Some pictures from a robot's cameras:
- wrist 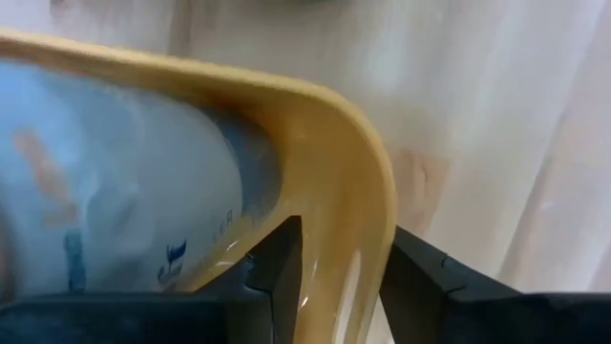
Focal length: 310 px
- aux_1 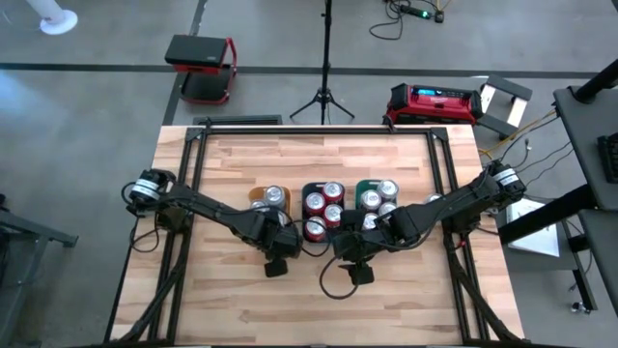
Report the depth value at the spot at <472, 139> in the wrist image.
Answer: I'd say 0.154 meters.
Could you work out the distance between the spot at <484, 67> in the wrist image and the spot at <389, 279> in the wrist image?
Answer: My estimate is 0.118 meters.
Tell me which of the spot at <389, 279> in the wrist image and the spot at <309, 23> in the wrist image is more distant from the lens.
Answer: Farther: the spot at <309, 23> in the wrist image
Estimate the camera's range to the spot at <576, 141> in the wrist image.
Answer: Close to 0.149 meters.
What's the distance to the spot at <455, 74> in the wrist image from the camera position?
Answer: Around 0.148 meters.
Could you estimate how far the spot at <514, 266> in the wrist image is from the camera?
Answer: 0.164 meters.
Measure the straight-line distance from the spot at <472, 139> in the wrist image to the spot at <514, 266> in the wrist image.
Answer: That's roughly 0.073 meters.
